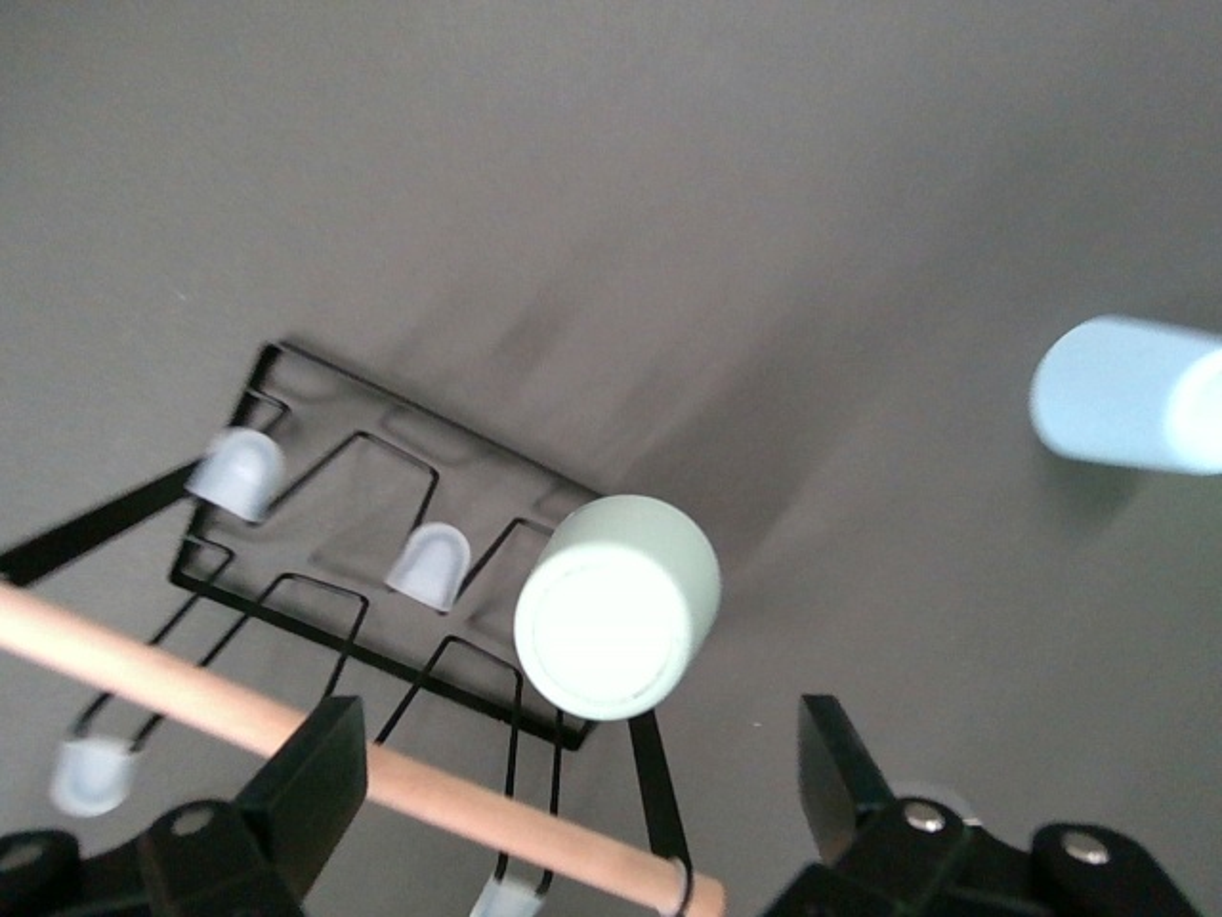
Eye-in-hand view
Query: What is the distance between the camera and the pale mint green cup @ (613, 604)? Use cm.
Result: about 22.5 cm
Query: How much jaw opening does the pale mint green cup @ (613, 604) require? Use cm.
Result: about 5.8 cm
Query: If I'm looking through this camera, how far away is the light blue cup @ (1133, 394)? Use cm.
Result: about 33.8 cm
